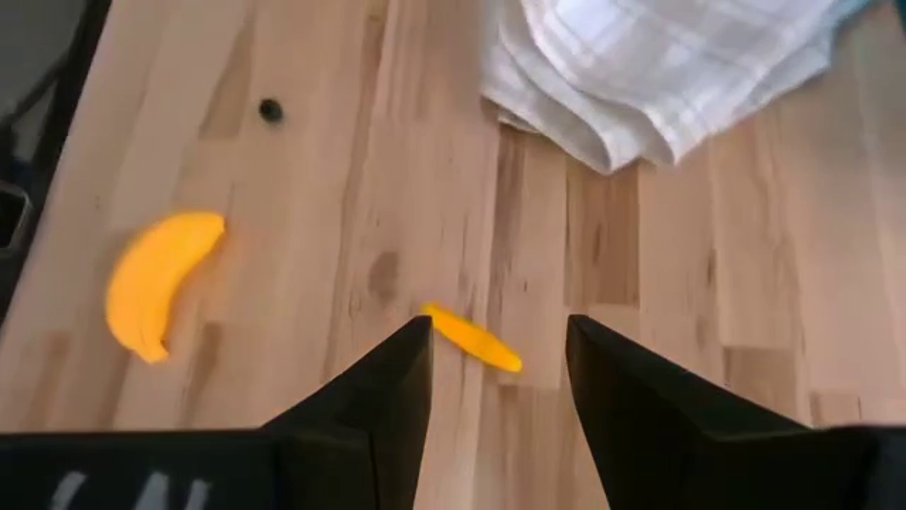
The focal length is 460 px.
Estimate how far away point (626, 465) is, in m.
0.08
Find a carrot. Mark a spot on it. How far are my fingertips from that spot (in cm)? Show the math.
Where the fingertips would meet: pixel (507, 333), depth ≈ 10.9 cm
Carrot: pixel (474, 342), depth ≈ 26.0 cm
Forward = object depth - fingertip depth = 26.0 - 10.9 = 15.1 cm
Right of the fingertips ≈ -0.4 cm
Down from the fingertips ≈ 3.1 cm
Total distance = √(forward² + right² + down²) = √(15.1² + (-0.4)² + 3.1²) = 15.4 cm
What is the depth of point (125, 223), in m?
0.31
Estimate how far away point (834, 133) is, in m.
0.28
